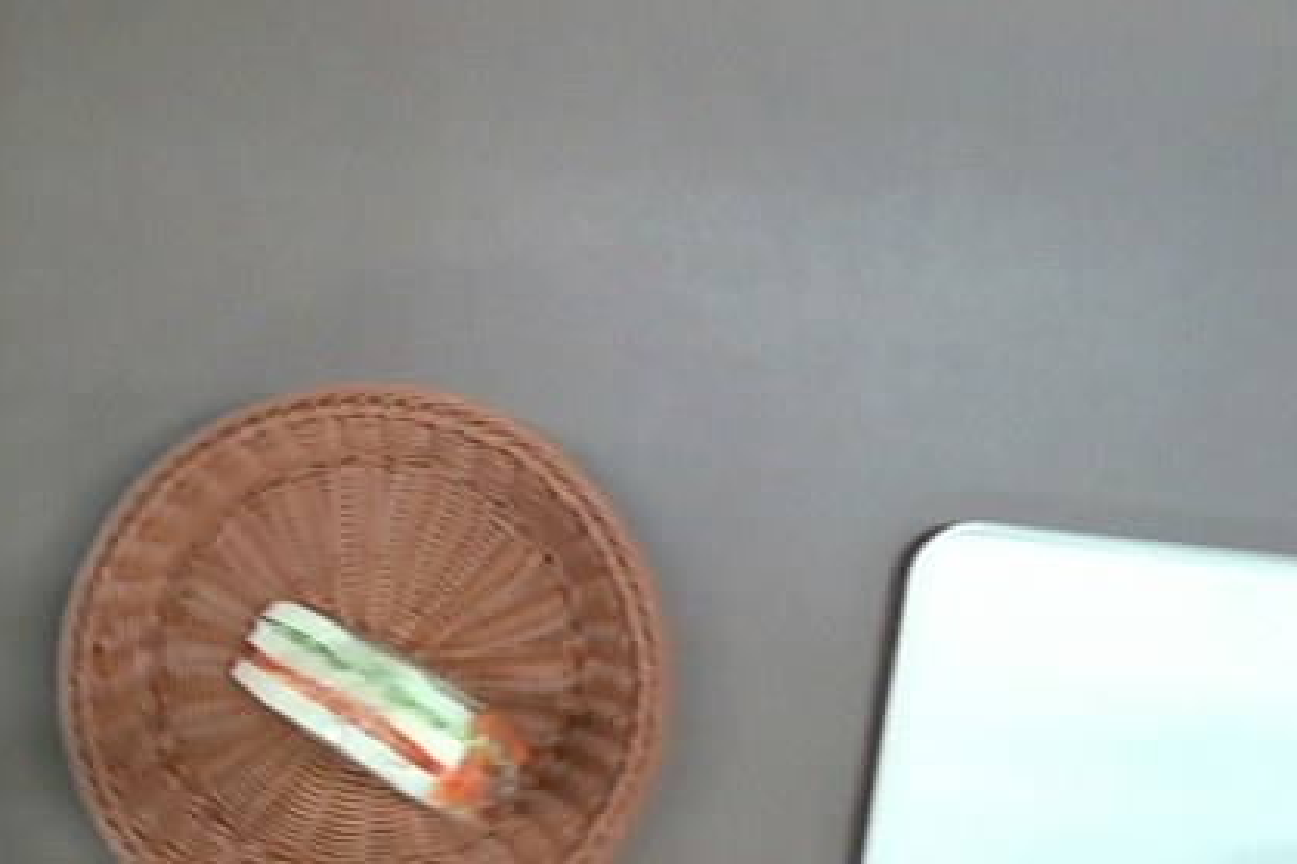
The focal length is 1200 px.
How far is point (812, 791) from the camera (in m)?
0.66
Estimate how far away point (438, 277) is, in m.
0.62
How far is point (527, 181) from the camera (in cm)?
61.9
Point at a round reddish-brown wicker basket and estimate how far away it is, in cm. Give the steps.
Position in the image: (397, 509)
Opposite edges: (60, 681), (663, 681)
Size in the image = 663 - 60 = 603 px
Real size ~ 29.1 cm
Distance = focal length * real size / size in the image = 1200 * 29.1 / 603 = 57.9 cm
